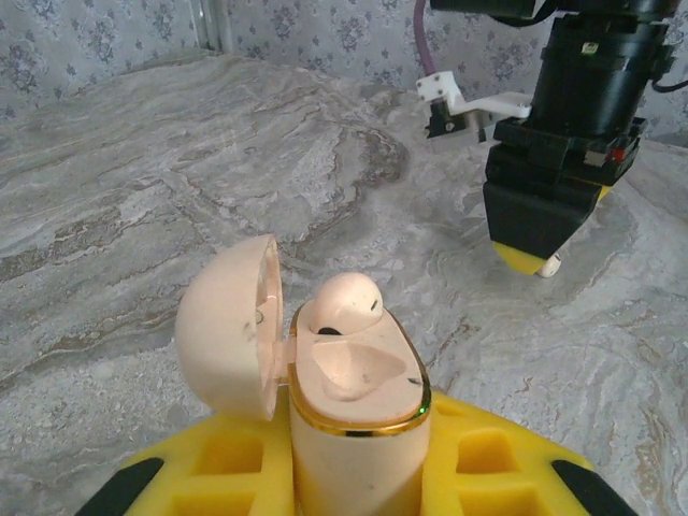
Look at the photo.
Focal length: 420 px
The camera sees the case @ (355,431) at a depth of 2 in.
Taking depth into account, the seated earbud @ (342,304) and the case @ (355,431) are 1 in apart.
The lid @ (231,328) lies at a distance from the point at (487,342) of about 9 in.
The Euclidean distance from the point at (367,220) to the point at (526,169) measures 6 in.
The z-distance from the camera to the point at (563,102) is 8 in.
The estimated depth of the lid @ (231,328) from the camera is 2 in.
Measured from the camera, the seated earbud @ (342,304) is 3 in away.
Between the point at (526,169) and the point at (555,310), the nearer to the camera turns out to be the point at (526,169).
